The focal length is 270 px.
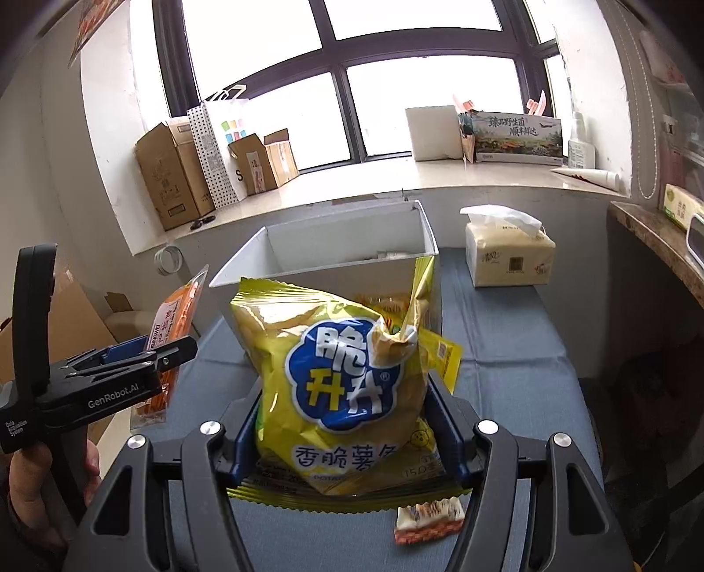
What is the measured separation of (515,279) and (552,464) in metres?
0.382

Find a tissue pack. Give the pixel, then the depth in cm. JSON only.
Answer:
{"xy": [511, 251], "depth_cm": 33.8}

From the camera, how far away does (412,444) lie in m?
0.081

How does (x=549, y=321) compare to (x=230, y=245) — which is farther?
(x=230, y=245)

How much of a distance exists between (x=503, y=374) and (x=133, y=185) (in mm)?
1181

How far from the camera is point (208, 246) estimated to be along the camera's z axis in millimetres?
641

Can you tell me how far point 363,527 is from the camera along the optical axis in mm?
169

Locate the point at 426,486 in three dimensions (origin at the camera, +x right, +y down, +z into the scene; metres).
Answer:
(0.030, 0.068, 0.081)

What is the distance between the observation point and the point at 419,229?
439mm

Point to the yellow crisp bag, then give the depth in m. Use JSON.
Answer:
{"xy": [343, 379], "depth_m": 0.079}

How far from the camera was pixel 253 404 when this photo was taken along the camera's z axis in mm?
85

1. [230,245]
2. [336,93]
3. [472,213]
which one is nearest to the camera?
[472,213]

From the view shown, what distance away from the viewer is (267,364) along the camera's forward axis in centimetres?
8.3

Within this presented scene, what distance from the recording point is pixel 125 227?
27.29 inches

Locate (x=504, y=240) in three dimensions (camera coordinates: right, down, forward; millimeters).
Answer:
(231, -95, 340)

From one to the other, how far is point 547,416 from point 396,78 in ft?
3.579

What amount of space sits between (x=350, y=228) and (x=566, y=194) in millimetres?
448

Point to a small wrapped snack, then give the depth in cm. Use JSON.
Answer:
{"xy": [429, 519], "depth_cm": 15.3}

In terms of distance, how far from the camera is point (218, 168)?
0.760 metres

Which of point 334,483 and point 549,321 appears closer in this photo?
point 334,483
